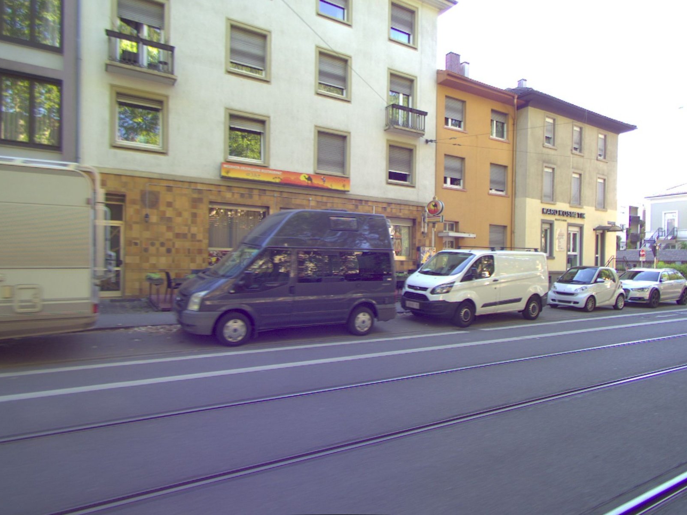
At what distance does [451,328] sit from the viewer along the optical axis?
1047 centimetres

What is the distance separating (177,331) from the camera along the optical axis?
8.84 m

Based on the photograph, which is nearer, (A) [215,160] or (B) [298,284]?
(B) [298,284]

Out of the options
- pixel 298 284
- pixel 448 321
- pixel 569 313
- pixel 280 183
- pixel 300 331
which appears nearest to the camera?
pixel 298 284

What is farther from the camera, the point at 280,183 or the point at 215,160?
the point at 280,183

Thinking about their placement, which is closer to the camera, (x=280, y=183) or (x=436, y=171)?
(x=280, y=183)

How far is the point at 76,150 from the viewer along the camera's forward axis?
12835 millimetres

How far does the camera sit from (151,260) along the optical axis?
547 inches

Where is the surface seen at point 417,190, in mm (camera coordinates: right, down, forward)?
(3437, -3014, 19831)

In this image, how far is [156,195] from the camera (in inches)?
550

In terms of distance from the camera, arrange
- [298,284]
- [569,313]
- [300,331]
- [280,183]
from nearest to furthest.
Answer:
[298,284] → [300,331] → [569,313] → [280,183]

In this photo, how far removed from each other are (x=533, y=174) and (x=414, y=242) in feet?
27.8

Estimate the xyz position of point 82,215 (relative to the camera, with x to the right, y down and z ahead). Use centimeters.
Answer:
(-406, -63, 656)

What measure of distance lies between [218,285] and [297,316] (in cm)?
178

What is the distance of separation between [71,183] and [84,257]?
1.10 metres

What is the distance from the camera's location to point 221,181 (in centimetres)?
1502

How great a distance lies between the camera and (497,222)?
22.8 meters

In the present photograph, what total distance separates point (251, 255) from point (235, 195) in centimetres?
764

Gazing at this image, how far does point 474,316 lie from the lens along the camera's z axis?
12.2 metres

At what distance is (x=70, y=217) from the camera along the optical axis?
6.50 meters

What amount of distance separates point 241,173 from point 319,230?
7347 millimetres

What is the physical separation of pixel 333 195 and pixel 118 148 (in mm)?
7865

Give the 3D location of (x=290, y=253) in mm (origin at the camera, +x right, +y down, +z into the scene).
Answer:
(-1074, -69, 8585)
